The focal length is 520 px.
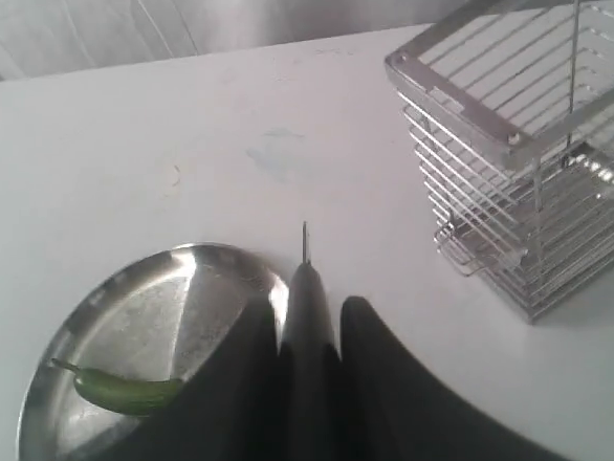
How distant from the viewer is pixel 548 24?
54.4cm

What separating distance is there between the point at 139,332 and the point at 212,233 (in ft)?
0.384

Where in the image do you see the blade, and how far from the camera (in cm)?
(305, 247), 48.0 cm

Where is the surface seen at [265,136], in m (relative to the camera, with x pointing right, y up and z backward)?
(-0.047, 0.107, -0.583)

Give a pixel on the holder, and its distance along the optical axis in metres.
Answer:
(518, 151), 0.248 metres

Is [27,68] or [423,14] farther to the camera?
[27,68]

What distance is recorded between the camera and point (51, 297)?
54.8 centimetres

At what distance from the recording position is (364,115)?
0.553 meters

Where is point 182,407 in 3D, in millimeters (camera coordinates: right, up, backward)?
(-19, -26, -79)

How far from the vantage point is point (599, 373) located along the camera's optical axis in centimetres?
35.2

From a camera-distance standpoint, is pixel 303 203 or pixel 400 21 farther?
pixel 400 21

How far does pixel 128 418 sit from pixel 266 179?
258 millimetres

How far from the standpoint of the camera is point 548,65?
0.514 meters

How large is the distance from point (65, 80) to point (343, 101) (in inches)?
18.76

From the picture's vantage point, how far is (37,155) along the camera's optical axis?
70.1cm

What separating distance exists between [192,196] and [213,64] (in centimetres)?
22.8

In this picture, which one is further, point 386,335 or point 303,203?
point 303,203

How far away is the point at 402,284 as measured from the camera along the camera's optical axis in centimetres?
43.2

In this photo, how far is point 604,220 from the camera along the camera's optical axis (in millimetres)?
402
